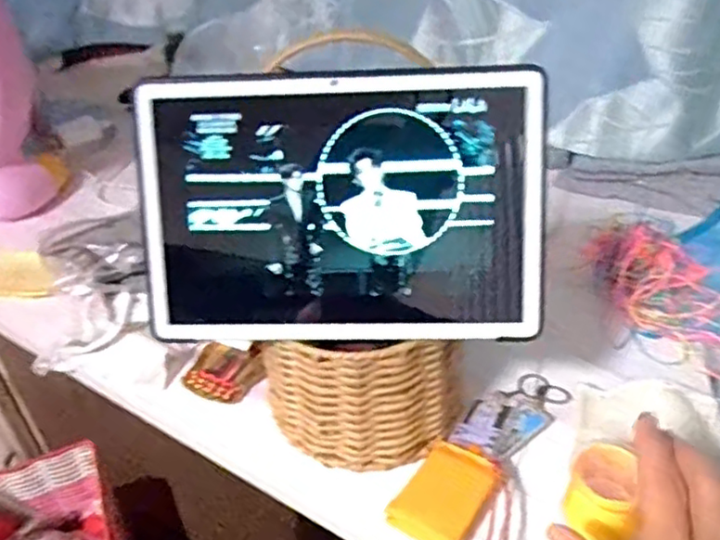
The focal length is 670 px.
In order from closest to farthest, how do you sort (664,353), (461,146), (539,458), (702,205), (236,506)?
(461,146), (539,458), (664,353), (702,205), (236,506)

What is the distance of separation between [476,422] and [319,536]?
700mm

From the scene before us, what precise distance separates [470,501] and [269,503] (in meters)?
0.704

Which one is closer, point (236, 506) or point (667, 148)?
point (667, 148)

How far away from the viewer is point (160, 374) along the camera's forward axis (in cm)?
55.1

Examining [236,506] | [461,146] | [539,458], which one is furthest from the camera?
[236,506]

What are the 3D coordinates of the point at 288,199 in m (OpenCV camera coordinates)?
(-0.042, -0.042, 0.395)

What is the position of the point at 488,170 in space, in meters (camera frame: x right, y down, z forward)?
(0.074, -0.057, 0.383)

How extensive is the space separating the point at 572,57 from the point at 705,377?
15.51 inches

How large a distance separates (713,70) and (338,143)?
1.646 ft

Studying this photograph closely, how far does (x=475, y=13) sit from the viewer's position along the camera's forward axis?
2.620 feet

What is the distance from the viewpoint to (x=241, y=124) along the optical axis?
0.393 metres

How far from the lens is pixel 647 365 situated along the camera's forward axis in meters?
0.529

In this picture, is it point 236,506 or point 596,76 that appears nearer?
point 596,76

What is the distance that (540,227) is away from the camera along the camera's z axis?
15.22 inches

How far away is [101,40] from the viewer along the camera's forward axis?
1214mm

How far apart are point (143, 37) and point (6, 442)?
711mm

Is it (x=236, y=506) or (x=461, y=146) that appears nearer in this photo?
(x=461, y=146)

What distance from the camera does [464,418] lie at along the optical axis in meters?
0.493

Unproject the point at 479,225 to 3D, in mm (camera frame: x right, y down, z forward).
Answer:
(70, -26, 392)

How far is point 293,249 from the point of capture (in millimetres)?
401

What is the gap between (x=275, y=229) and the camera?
1.313 ft

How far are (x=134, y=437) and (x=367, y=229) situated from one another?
0.647 meters
